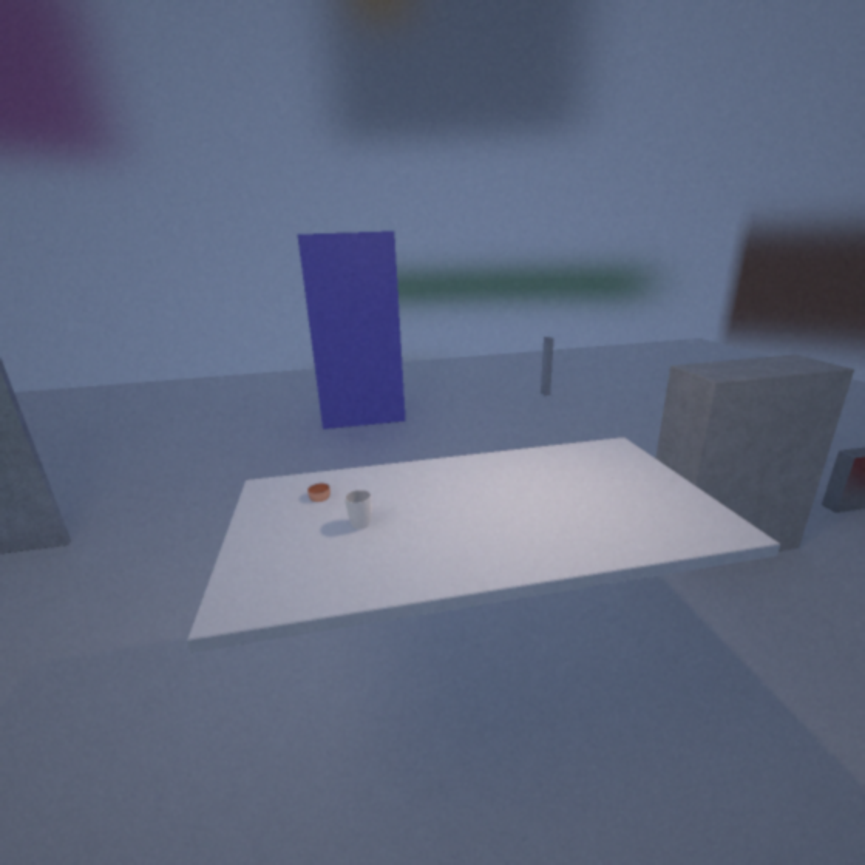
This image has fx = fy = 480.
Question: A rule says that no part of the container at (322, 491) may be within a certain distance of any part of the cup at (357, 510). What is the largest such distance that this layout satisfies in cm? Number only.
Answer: 11

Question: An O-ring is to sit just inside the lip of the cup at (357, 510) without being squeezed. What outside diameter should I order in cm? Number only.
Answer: 5

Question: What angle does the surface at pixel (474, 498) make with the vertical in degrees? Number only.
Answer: 90

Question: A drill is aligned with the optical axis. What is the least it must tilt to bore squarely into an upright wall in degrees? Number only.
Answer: 22

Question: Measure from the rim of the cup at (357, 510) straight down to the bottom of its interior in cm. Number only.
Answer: 6

